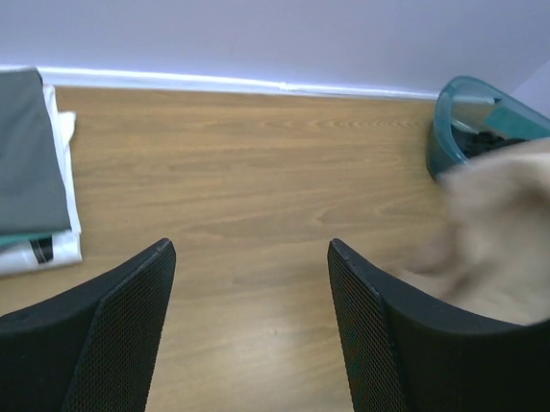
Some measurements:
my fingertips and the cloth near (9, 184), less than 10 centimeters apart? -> nope
